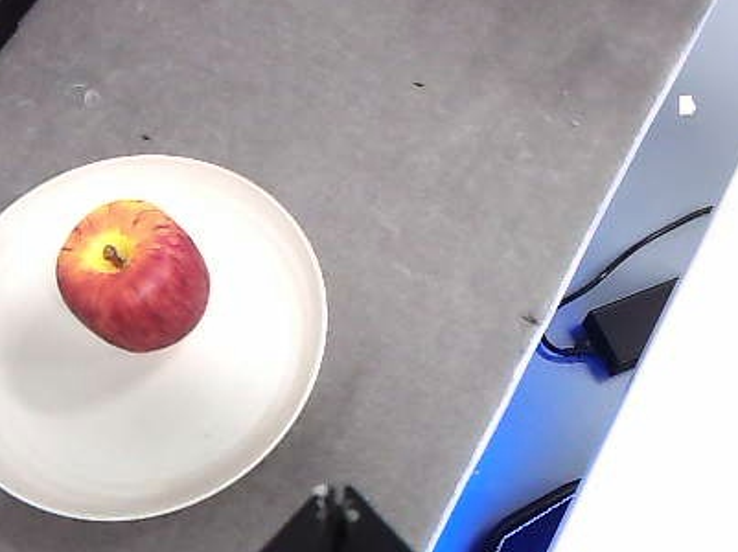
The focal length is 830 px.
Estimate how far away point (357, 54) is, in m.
0.52
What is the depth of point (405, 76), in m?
0.51
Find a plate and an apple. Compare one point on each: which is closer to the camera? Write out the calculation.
Plate: pixel (91, 429), depth ≈ 43.6 cm
Apple: pixel (131, 273), depth ≈ 38.6 cm
Depths: 38.6 < 43.6
Closer: apple
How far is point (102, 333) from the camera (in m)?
0.41
